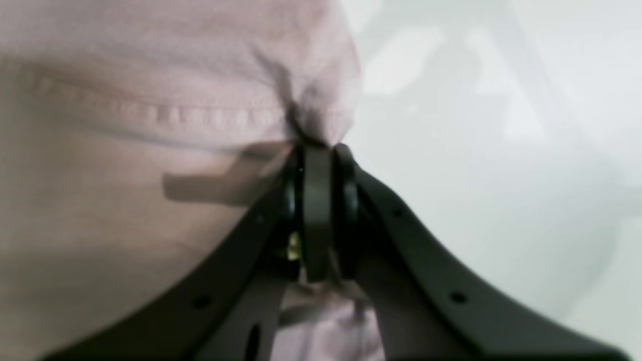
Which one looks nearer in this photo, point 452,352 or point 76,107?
point 452,352

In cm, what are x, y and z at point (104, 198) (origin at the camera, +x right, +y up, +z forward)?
(-8.4, -0.7, 12.6)

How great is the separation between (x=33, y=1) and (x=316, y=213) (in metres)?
0.13

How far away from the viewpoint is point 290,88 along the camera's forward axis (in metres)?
0.10

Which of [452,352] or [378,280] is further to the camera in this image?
[378,280]

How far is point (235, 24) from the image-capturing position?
0.11m

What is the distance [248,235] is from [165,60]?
8.0cm

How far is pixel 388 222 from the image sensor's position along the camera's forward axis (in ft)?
0.25

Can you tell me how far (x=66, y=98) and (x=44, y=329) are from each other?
8.6 centimetres

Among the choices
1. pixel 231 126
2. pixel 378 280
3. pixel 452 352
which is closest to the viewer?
pixel 452 352

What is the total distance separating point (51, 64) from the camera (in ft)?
0.38

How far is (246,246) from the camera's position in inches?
2.82

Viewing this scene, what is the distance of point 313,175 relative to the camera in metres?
0.09

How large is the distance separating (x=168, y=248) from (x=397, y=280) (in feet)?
0.33

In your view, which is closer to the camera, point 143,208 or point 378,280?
point 378,280

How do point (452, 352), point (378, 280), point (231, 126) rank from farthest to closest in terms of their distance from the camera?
point (231, 126)
point (378, 280)
point (452, 352)

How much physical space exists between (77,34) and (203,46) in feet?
0.15

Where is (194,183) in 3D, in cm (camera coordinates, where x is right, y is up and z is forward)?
(-5.0, -0.1, 12.7)

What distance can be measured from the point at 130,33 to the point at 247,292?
0.10 meters

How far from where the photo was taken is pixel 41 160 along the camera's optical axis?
122 millimetres

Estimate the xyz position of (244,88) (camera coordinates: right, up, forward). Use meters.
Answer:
(-0.026, 0.031, 0.110)

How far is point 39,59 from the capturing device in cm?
11.5

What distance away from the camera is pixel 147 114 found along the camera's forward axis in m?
0.12
